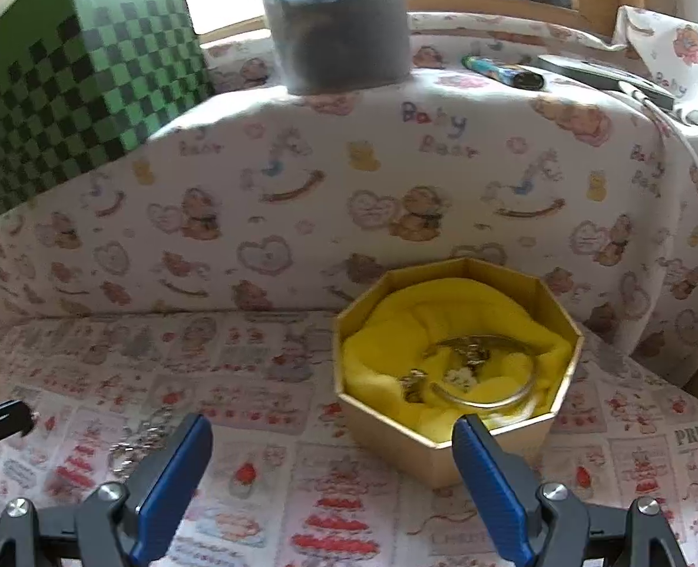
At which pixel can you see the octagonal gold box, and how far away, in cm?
(428, 459), 12.5 cm

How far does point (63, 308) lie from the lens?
0.278m

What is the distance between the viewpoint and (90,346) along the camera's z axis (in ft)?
0.808

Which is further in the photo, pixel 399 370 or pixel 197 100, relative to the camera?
pixel 197 100

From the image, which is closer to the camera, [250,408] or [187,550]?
[187,550]

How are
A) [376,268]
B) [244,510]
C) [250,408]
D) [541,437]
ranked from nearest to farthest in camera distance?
[541,437] < [244,510] < [250,408] < [376,268]

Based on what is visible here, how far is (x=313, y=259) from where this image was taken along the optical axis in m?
0.221

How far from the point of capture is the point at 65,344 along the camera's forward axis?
251 millimetres

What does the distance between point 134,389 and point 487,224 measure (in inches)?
9.85

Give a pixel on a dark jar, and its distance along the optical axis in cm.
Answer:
(336, 23), 14.6 cm

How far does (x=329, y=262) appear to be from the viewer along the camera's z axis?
0.222m

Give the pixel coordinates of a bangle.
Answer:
(488, 388)

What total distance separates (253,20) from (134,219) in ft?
0.678

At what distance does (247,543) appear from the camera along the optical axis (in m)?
0.130

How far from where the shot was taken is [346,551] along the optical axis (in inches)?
4.91

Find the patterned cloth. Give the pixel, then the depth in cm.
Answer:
(336, 513), 14.0 cm

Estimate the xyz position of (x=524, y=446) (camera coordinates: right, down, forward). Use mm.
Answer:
(73, 65, 125)

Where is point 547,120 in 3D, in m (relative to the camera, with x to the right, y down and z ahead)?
(0.096, -0.082, 0.144)

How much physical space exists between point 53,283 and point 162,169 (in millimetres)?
192

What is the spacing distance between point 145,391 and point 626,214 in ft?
1.079

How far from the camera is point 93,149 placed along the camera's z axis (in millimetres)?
154

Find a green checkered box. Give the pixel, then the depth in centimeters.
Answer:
[70,95], 13.0 centimeters

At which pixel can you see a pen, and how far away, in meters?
[503, 71], 0.161 meters
